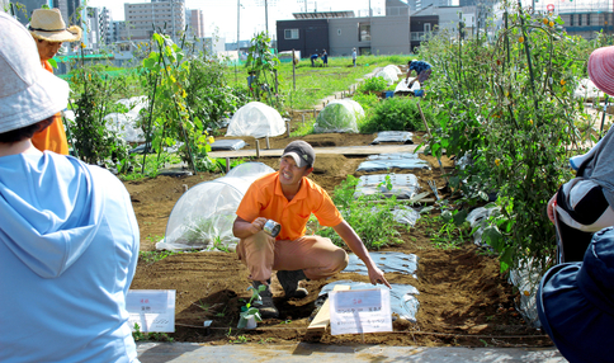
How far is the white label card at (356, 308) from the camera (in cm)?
274.2
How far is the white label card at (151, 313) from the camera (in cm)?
282.4
